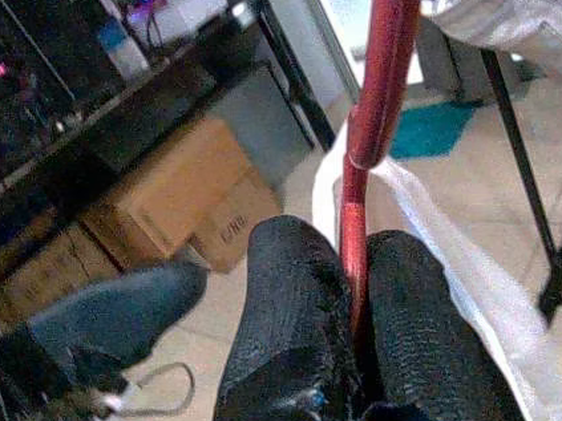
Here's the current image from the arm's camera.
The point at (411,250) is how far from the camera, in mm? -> 83 mm
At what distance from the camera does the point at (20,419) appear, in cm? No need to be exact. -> 17 cm
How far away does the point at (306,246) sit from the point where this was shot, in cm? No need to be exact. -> 8 cm
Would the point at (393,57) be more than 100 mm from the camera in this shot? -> no
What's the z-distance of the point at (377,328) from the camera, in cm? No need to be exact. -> 7 cm
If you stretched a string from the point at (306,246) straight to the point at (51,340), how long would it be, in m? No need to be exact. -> 0.12 m
